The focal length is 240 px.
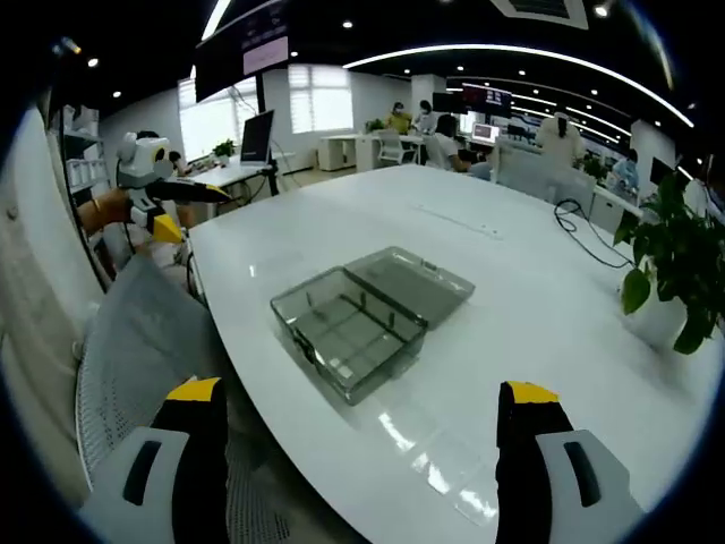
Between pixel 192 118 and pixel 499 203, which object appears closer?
pixel 499 203

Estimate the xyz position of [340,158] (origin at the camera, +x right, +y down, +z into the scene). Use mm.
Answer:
(-472, -2441, 4471)

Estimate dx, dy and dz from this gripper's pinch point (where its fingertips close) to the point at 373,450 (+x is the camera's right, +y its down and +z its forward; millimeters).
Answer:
(5, 100, 56)

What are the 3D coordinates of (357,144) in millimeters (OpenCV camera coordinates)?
(-105, -2296, 3697)

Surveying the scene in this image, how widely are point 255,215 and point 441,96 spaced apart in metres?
3.739

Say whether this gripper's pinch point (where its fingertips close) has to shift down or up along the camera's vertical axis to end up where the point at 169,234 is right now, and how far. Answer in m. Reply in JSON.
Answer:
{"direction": "up", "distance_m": 0.111}

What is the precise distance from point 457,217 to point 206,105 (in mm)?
4883

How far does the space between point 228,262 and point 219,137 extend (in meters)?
4.538

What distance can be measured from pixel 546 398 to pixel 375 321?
256mm

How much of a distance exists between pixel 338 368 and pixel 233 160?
10.803ft

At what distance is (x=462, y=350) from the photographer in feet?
0.885

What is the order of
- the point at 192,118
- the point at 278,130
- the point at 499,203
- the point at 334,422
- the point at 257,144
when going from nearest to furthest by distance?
1. the point at 334,422
2. the point at 499,203
3. the point at 257,144
4. the point at 192,118
5. the point at 278,130

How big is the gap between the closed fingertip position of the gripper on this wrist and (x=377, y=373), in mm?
97

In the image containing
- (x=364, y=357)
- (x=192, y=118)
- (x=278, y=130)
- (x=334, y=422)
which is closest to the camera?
(x=334, y=422)

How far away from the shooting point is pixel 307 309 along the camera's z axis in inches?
13.15

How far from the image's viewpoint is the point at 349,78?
164.29 inches

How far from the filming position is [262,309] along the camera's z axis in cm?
34.3

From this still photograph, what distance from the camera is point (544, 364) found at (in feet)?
0.758

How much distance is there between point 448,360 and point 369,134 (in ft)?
13.819

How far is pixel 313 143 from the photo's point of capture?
14.872ft

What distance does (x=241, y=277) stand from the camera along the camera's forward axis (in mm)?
417

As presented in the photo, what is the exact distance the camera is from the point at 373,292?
311 mm

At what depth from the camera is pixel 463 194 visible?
30.80 inches

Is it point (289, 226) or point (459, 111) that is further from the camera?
point (459, 111)

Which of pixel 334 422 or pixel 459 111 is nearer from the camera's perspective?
pixel 334 422

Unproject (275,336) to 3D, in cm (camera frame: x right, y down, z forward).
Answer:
(-11.8, 7.9, 30.2)

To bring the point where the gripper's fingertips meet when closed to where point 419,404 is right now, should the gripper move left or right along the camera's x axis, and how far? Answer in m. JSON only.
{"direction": "right", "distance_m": 0.054}
